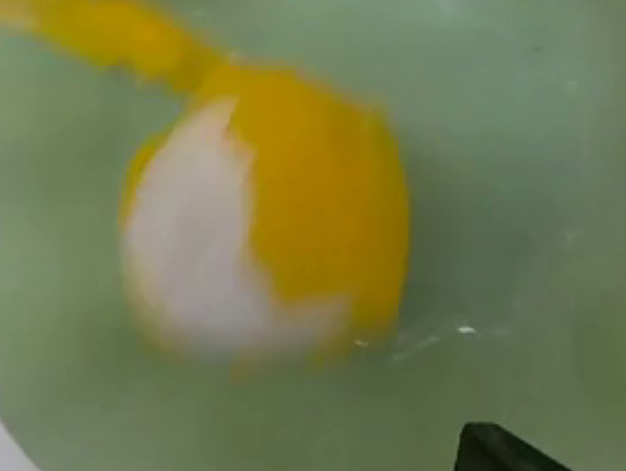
The depth at the fruit bowl at (624, 118) is 24.3 centimeters.
The range from the camera to the point at (270, 160) is 19.5 centimeters.
Measured point to point, the point at (275, 270) and the fruit bowl at (624, 118) are 10.4 centimeters apart.
The point at (298, 118) and the point at (36, 179) are 8.9 centimeters apart.
The estimated depth of the point at (456, 134) from the camera is 25.7 centimeters.
Between the point at (36, 179) and the point at (275, 270), the lens is nearest to the point at (275, 270).
From the lens, the point at (298, 118) is about 20.1 centimeters away.
